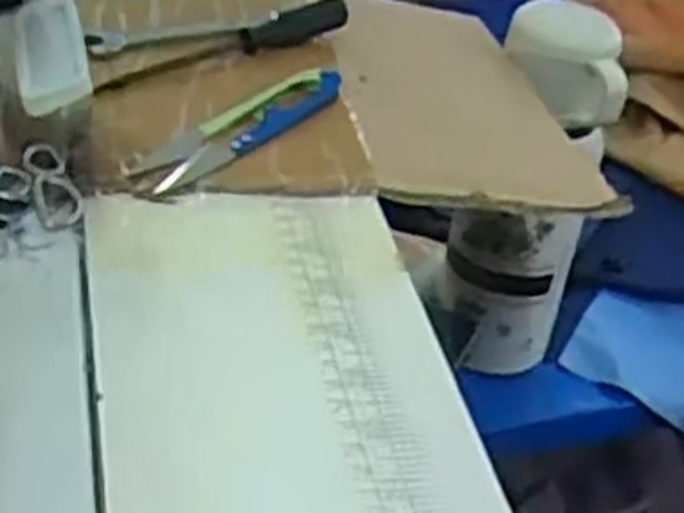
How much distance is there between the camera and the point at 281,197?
1.554 feet

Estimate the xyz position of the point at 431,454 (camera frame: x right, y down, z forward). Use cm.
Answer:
(2.8, 6.1, 36.0)

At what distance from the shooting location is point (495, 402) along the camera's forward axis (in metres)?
0.724

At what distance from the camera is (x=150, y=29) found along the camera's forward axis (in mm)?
566

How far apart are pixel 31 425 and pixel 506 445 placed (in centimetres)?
42.3

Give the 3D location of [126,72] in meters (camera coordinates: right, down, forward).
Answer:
(-0.099, -0.085, 0.533)

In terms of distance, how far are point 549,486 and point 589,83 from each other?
0.540 meters

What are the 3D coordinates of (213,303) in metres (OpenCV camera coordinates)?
(-0.047, 0.017, 0.418)

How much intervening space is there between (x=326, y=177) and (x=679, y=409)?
1.173ft

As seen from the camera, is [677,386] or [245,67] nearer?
[245,67]

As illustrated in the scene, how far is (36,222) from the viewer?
443 millimetres

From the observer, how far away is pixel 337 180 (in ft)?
1.589

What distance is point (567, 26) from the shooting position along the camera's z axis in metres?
0.648

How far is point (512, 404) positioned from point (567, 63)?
0.213 meters

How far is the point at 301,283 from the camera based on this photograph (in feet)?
1.410

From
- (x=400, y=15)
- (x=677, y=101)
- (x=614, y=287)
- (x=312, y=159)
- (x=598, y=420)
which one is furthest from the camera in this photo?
(x=677, y=101)

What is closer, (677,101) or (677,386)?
(677,386)

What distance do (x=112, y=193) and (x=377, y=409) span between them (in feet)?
0.506

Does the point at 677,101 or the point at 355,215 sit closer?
the point at 355,215

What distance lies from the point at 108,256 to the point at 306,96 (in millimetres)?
137

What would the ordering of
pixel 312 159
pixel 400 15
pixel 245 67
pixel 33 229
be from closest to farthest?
pixel 33 229
pixel 312 159
pixel 245 67
pixel 400 15

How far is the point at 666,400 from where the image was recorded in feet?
2.423

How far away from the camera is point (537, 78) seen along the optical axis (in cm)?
63.6
